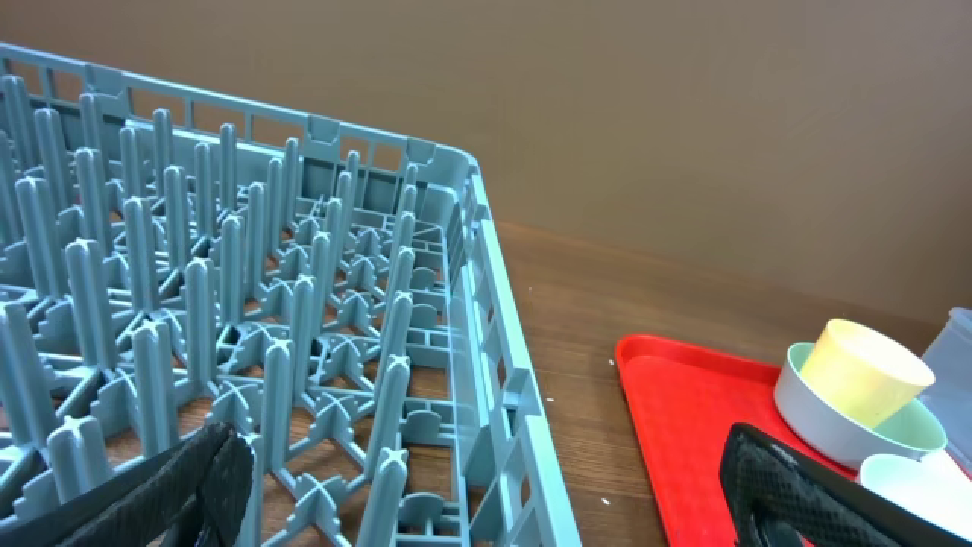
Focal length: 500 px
Is the bowl located at (x=908, y=435) right of the gripper or left of it? Right.
How far does the bowl located at (x=908, y=435) lie from the point of view of this shot? Round it. About 38cm.
